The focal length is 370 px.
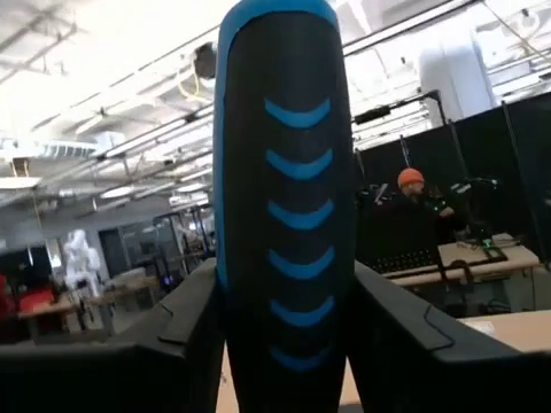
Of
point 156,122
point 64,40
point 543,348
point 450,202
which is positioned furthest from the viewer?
point 156,122

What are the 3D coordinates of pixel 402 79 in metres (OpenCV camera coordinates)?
(1.475, -1.487, 4.475)

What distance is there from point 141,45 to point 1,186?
2604mm

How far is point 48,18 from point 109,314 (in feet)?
8.101

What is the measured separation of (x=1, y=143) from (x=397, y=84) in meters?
4.473

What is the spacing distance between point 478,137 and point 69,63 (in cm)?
357.4

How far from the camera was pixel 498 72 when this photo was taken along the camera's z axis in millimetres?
4098

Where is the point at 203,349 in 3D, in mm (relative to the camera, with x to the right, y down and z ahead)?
(-13, 26, 67)

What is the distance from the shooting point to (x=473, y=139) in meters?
3.167

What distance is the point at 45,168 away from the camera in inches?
177.94

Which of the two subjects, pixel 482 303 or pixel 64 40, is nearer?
pixel 482 303

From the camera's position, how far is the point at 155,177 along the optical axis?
497.7 cm

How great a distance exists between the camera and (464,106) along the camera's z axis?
4.022 meters

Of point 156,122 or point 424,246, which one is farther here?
point 156,122

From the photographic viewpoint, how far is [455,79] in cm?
404.9

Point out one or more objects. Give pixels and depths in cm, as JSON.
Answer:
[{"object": "blue-handled screwdriver", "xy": [281, 196], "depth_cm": 7.4}]

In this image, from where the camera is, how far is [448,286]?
6.488ft

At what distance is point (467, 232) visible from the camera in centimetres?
236.8
